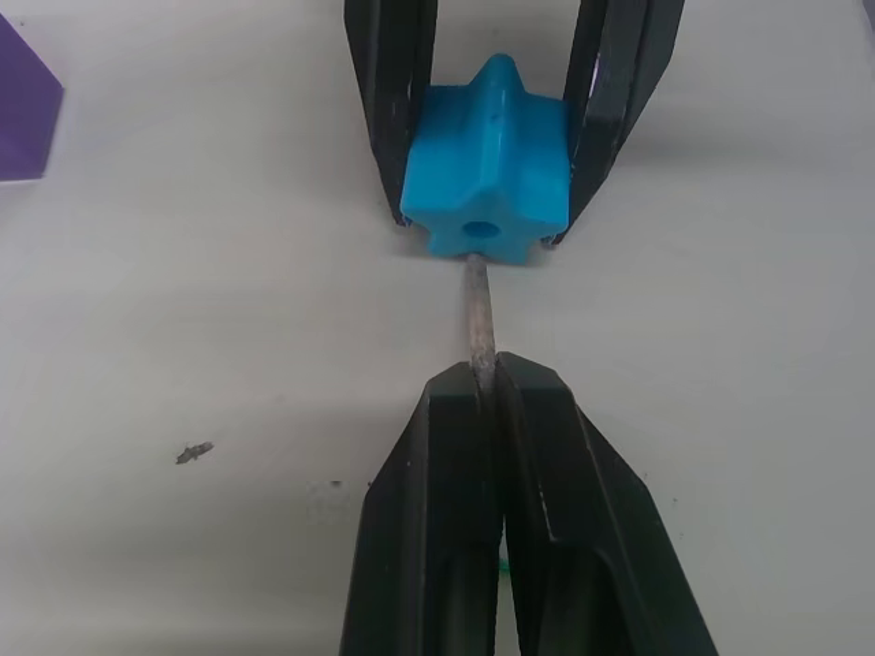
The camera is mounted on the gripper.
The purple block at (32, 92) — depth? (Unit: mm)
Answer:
128
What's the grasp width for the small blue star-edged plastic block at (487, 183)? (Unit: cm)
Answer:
3.0
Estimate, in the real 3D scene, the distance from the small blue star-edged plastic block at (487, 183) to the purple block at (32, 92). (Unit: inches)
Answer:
4.6
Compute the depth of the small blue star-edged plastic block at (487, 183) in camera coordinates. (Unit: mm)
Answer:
92
